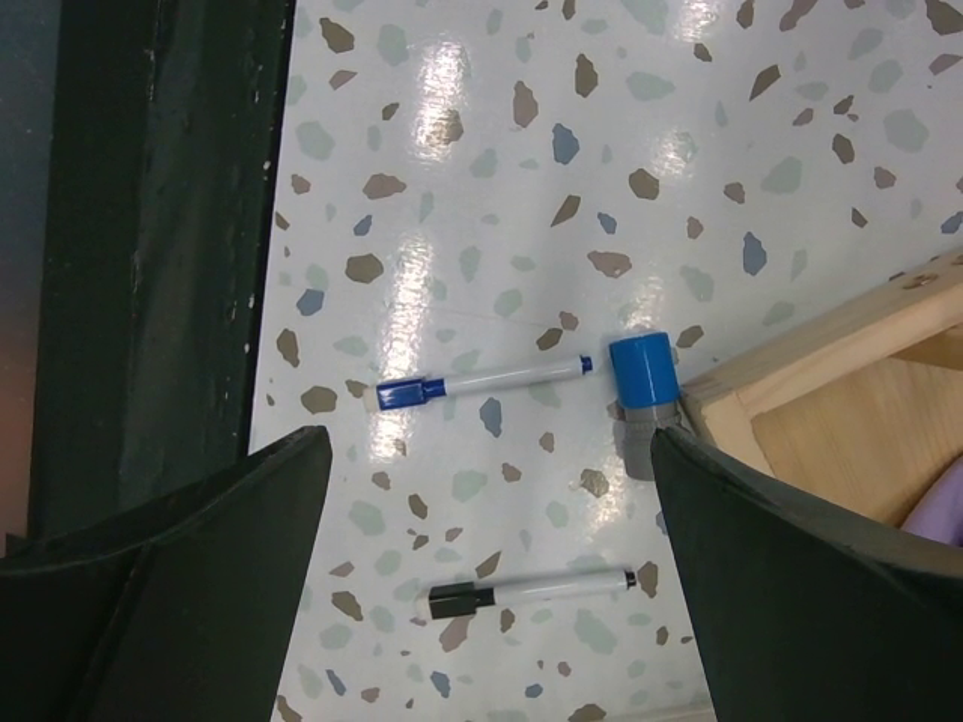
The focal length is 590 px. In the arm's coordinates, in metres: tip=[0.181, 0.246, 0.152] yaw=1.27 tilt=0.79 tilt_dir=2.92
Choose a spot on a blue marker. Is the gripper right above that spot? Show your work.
Blue marker: at (410, 391)
Going straight down, the gripper lands at: (512, 380)
Offset right in the picture ≈ -0.049 m
Offset up in the picture ≈ -0.006 m
Picture right, in the arm's axes = (cos(yaw), sin(yaw)) = (cos(1.27), sin(1.27)) = (0.296, 0.955)
Picture up, in the arm's axes = (-sin(yaw), cos(yaw)) = (-0.955, 0.296)
Move = offset right × picture right + offset up × picture up = -0.049 × (0.296, 0.955) + (-0.006) × (-0.955, 0.296) = (-0.009, -0.049) m
Goal = tip + move = (0.181, 0.246) + (-0.009, -0.049) = (0.172, 0.197) m
Length of the move = √((-0.009)² + (-0.049)²) = 0.050 m
Lined up (within 0.02 m)? 0.050 ≥ 0.02, so no
